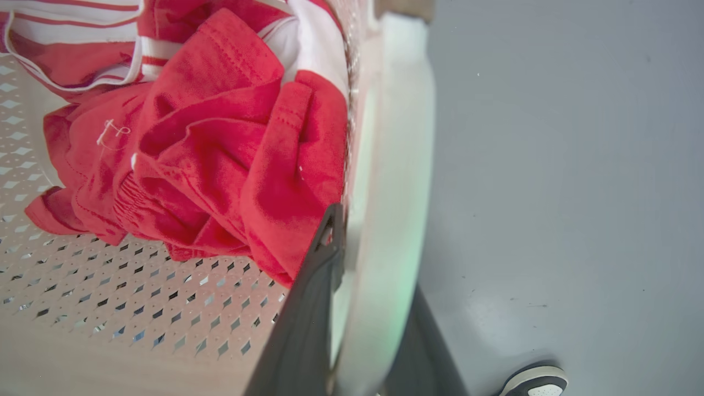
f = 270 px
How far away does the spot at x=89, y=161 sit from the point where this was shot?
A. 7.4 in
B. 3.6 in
A
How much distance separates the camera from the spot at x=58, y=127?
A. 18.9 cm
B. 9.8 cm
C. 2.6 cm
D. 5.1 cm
A
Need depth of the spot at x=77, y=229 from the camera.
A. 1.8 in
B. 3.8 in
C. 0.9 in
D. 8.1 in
D
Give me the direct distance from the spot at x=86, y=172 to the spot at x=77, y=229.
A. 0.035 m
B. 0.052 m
B
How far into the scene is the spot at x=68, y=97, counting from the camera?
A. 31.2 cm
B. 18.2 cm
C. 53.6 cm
B
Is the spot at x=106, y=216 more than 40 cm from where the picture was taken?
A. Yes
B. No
B
